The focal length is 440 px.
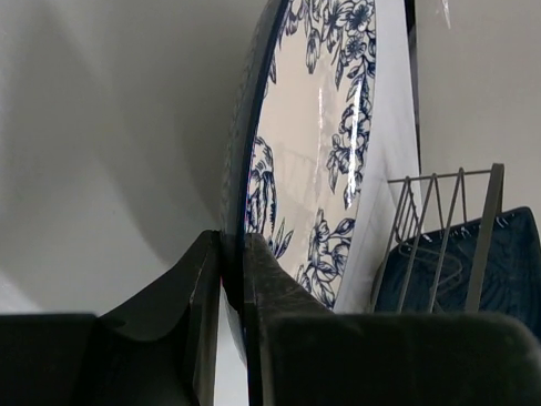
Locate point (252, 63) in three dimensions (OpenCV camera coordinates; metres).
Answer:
(-0.006, -0.043, 0.131)

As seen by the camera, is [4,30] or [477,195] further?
[477,195]

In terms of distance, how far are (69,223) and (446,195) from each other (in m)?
0.671

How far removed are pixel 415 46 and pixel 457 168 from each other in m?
0.212

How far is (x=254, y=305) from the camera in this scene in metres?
0.084

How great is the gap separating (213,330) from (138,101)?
0.110 meters

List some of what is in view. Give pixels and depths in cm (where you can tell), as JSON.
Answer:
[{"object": "rack", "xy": [446, 202]}, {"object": "dark blue plate", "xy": [457, 264], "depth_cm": 45.1}]

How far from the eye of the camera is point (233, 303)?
0.126 m

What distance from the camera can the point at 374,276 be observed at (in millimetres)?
501

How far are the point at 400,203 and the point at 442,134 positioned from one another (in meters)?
0.151

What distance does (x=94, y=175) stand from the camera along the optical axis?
159mm

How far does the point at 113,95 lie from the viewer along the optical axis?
161 mm

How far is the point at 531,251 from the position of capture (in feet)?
1.349

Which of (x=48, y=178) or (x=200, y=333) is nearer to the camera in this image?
(x=200, y=333)

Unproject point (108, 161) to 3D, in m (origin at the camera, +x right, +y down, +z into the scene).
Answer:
(-0.063, -0.016, 0.164)

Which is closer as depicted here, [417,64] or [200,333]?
[200,333]

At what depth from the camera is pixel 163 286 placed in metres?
0.094

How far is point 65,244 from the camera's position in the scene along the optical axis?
0.152 meters
